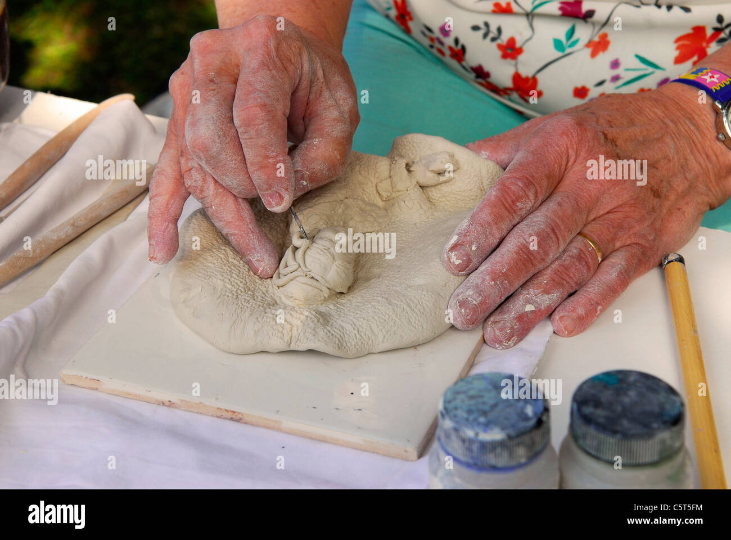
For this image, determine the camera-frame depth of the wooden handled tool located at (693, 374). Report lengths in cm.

Roughly 52.5 cm

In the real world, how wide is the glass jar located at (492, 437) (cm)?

Roughly 4.6 cm

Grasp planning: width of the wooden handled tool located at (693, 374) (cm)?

Roughly 1.0 cm

